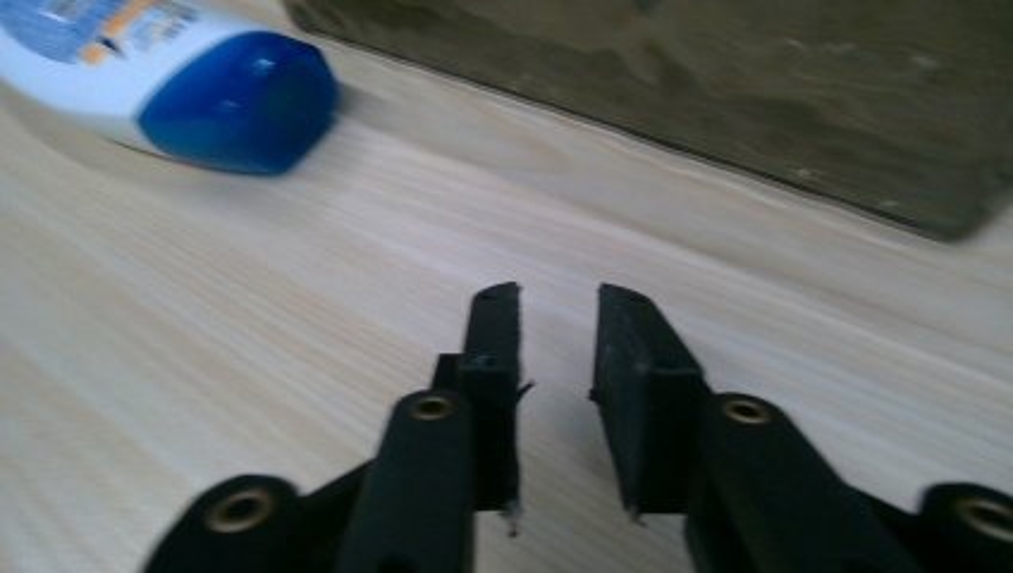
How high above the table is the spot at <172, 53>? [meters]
0.034m
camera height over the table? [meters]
0.126m
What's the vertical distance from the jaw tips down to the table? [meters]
0.025m
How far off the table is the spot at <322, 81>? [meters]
0.015m
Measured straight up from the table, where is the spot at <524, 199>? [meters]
0.000m
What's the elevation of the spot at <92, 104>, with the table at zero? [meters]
0.025m
